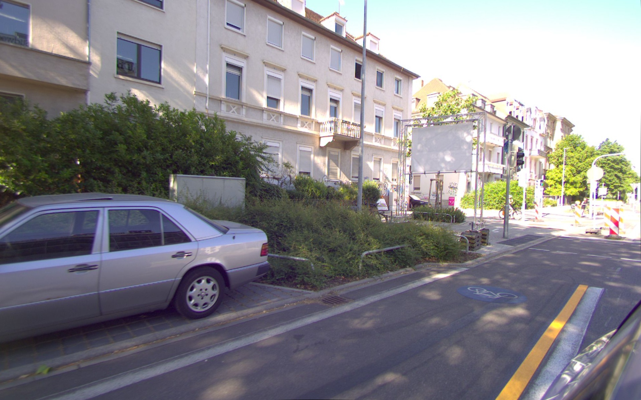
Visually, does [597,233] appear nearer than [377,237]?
No

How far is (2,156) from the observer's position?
27.8 feet

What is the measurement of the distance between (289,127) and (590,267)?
1576 cm

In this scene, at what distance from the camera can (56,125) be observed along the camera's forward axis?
9.13 meters

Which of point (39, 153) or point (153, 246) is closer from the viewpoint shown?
point (153, 246)

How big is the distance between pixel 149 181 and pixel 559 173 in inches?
2558

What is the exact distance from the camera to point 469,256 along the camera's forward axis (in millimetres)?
8453

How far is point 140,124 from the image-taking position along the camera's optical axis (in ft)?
34.9

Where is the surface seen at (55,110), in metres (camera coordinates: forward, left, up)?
(12.01, 9.44, 2.99)

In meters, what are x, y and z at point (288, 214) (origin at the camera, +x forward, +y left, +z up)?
(8.20, 0.67, -0.43)

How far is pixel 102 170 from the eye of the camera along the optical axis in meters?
9.83

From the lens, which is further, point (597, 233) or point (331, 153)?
point (331, 153)

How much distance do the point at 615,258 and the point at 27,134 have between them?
15684mm

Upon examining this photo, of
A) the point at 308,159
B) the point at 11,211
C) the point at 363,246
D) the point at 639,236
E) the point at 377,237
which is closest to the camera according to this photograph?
the point at 11,211

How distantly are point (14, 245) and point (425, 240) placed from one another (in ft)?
25.2

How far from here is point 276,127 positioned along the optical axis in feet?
63.0

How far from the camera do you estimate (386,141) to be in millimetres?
26809

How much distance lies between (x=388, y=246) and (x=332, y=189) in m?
13.0

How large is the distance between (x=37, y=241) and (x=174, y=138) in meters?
7.41

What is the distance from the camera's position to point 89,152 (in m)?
9.30

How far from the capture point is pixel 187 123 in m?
11.0

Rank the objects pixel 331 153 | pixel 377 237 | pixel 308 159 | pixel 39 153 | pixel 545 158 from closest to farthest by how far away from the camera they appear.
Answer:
pixel 377 237
pixel 39 153
pixel 308 159
pixel 331 153
pixel 545 158

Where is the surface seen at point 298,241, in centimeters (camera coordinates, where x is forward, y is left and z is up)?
(663, 36, -88)
